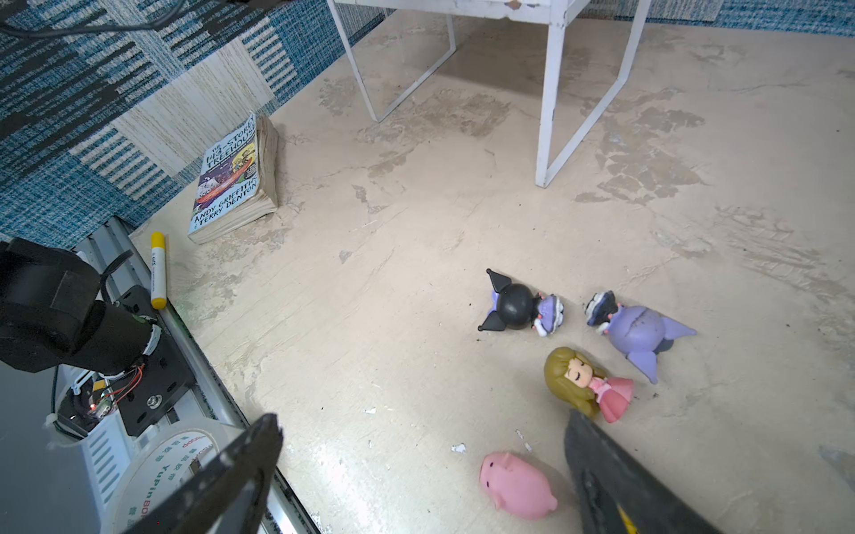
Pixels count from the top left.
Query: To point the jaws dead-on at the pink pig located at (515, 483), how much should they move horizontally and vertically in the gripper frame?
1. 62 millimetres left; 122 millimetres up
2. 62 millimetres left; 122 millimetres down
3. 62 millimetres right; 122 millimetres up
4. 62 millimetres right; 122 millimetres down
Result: 4.
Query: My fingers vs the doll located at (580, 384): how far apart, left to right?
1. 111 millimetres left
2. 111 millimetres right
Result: 2.
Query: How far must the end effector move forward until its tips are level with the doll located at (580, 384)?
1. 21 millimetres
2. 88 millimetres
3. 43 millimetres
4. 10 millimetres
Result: 2.
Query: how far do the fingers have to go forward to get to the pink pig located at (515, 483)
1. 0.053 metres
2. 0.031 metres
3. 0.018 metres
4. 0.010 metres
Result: 1.
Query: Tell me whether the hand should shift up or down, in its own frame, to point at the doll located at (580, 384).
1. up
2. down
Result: 2.
